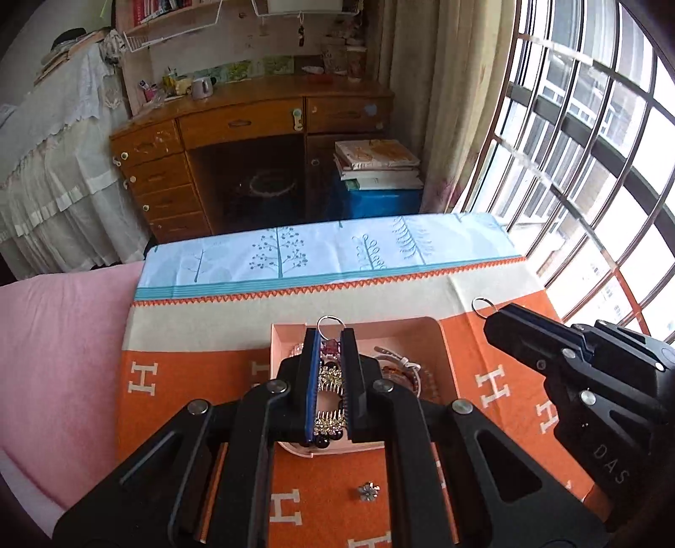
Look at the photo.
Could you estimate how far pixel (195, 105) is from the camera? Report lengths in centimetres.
76.6 cm

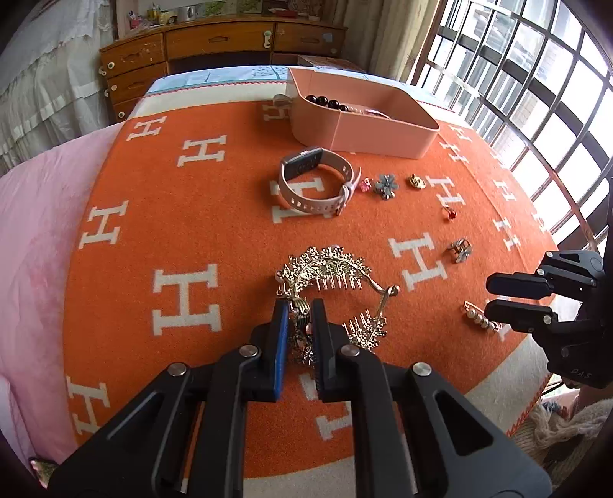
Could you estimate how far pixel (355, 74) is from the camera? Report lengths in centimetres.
42.3 cm

